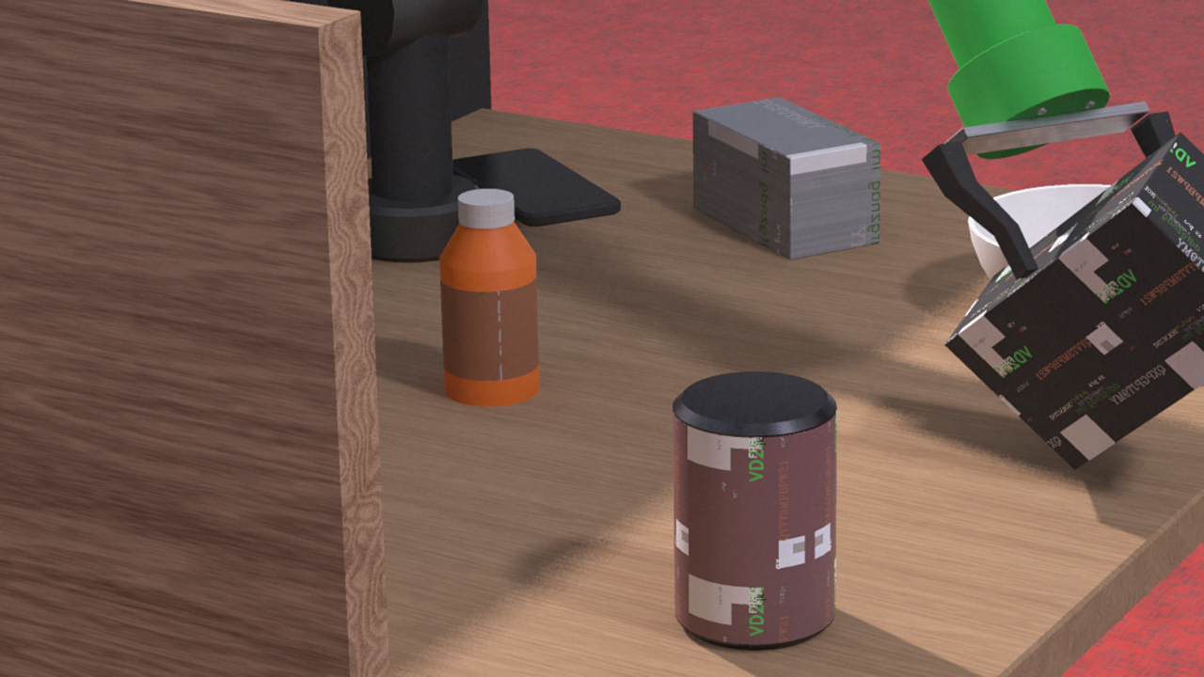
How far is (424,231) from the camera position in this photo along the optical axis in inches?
77.58

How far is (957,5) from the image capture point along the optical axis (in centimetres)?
162.1

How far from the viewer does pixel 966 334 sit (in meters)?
1.62

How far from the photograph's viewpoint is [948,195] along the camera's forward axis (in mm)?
1571

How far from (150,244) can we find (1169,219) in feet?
2.31

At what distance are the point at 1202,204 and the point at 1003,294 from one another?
11.8cm

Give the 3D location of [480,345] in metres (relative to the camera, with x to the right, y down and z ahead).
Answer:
(-0.066, 0.004, 1.735)

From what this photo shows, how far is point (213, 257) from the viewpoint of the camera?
93.0 cm

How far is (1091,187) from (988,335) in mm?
336

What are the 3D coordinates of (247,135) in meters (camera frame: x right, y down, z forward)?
(-0.100, -0.057, 0.909)

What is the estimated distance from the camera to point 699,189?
2.06 metres

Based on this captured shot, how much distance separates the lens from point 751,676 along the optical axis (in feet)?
4.69

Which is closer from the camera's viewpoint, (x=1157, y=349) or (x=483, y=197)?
(x=1157, y=349)

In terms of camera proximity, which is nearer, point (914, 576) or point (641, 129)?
point (914, 576)

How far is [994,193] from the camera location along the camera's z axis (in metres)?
2.09

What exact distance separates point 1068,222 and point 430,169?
0.50 metres

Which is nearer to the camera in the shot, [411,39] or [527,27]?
[411,39]
